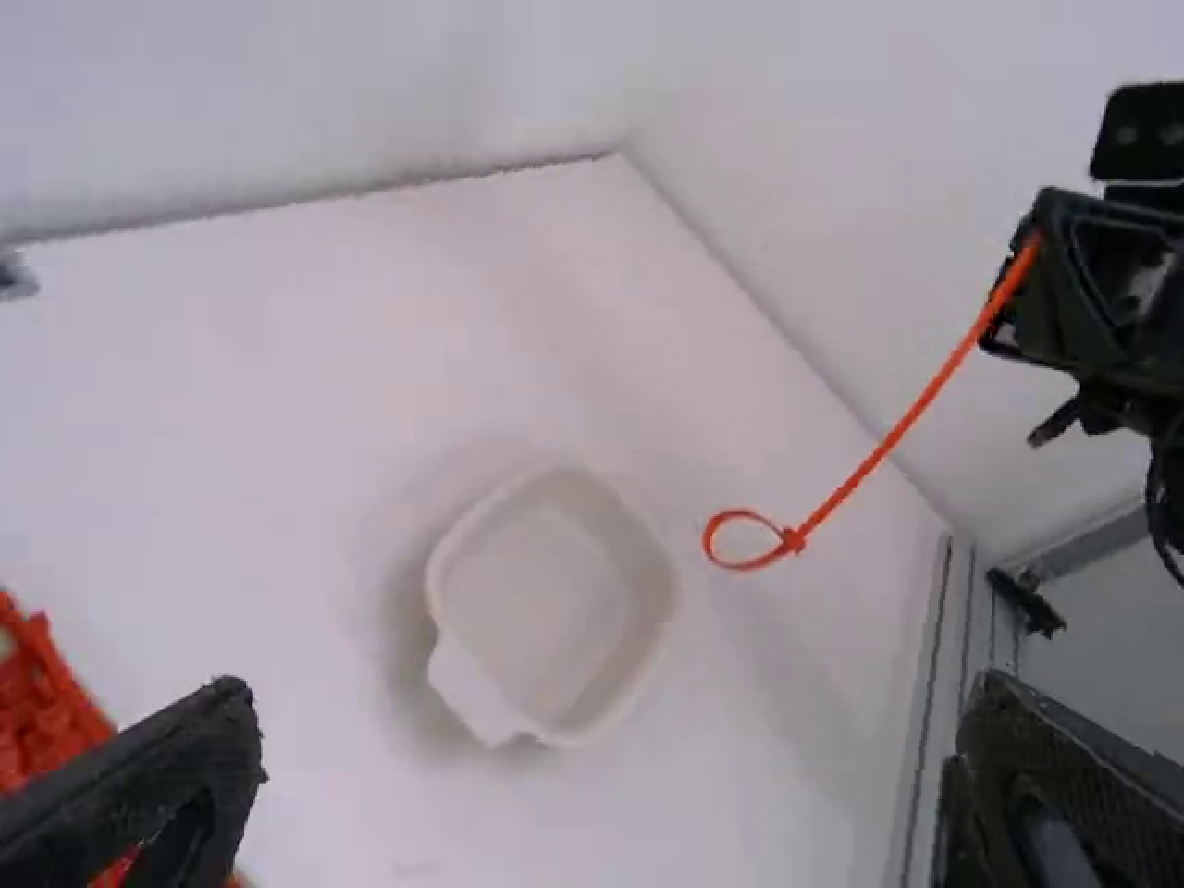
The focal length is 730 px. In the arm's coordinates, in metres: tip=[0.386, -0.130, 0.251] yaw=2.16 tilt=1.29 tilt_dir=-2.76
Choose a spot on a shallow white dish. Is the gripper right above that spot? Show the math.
Shallow white dish: pixel (552, 591)
Going straight down, the gripper lands: below the picture
Offset right in the picture ≈ 0.148 m
Offset up in the picture ≈ 0.227 m
Picture right, in the arm's axes = (cos(yaw), sin(yaw)) = (cos(2.16), sin(2.16)) = (-0.556, 0.831)
Picture up, in the arm's axes = (-sin(yaw), cos(yaw)) = (-0.831, -0.556)
Move = offset right × picture right + offset up × picture up = 0.148 × (-0.556, 0.831) + 0.227 × (-0.831, -0.556) = (-0.271, -0.003) m
New position = tip + move = (0.386, -0.130) + (-0.271, -0.003) = (0.115, -0.133) m
Length of the move = √((-0.271)² + (-0.003)²) = 0.271 m
Lined up (within 0.02 m)? 0.271 ≥ 0.02, so no
